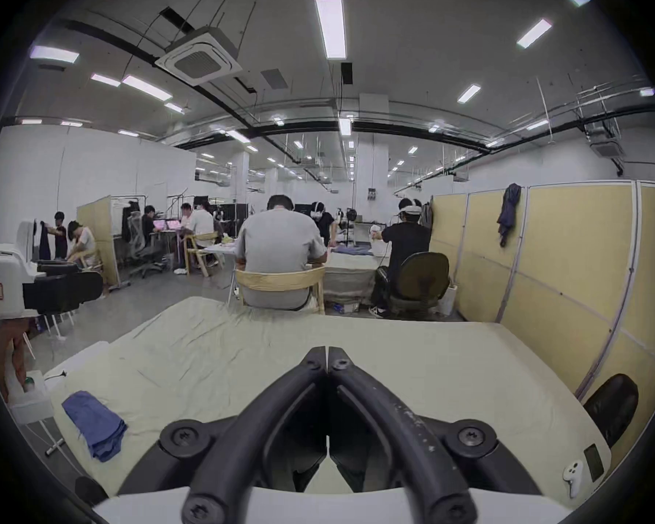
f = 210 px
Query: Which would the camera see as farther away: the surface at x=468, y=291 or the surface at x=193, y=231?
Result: I'd go with the surface at x=193, y=231.
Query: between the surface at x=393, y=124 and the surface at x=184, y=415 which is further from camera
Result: It would be the surface at x=393, y=124.
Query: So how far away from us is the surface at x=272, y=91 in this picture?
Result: 523 cm.
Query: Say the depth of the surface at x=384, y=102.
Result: About 534 cm from the camera.
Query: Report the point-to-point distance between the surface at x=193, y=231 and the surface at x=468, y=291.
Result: They're about 382 cm apart.
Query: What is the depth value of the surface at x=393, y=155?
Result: Looks like 692 cm.
